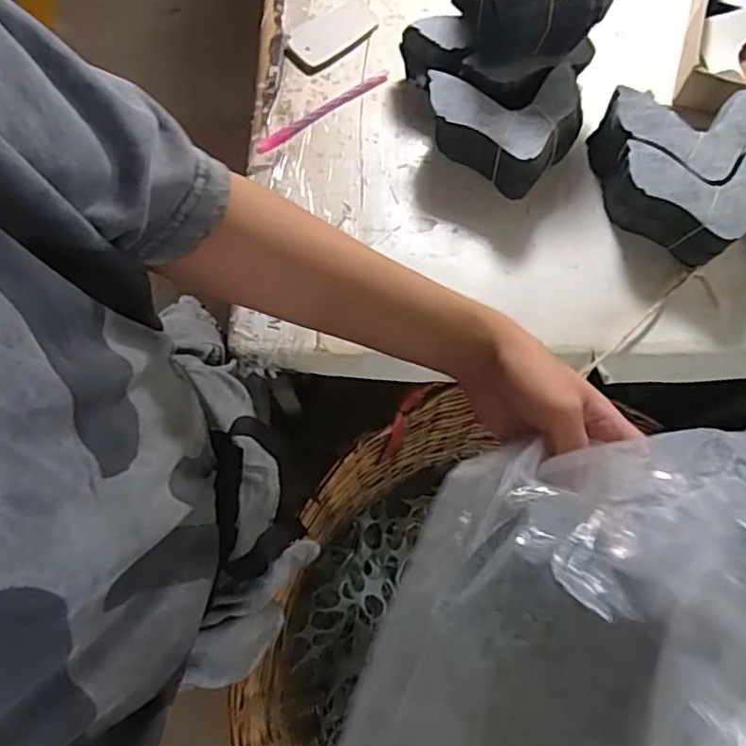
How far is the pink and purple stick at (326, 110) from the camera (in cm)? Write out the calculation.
Opposite edges: (255, 152), (388, 76)
Physical size ~ 17.9 cm
Size in pixels = sqrt((388 - 255)**2 + (152 - 76)**2) = 153 px
Focal length ~ 630 px
Depth = focal length * physical size / size in pixels = 630 * 17.9 / 153 = 73.7 cm
